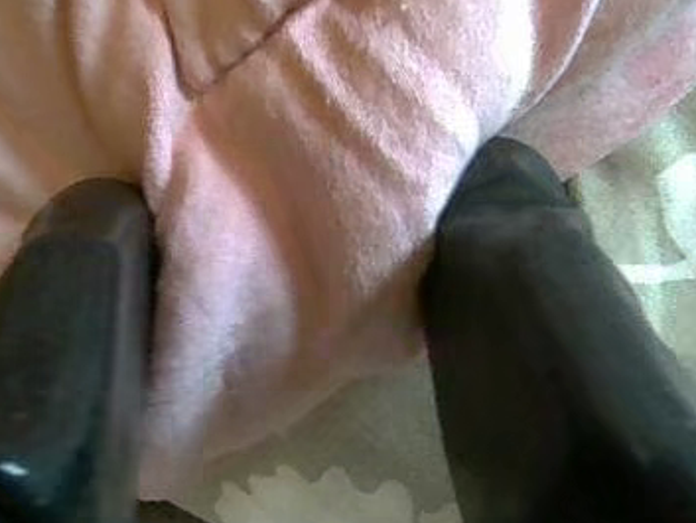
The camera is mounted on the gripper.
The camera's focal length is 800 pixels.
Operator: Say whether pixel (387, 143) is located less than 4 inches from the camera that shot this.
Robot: yep
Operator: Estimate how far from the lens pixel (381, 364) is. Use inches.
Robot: 3.7
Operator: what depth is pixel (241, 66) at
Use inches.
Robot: 3.2
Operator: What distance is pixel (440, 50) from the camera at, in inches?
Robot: 3.1
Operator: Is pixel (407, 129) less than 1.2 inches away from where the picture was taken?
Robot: nope
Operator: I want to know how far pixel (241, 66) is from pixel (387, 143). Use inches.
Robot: 0.7
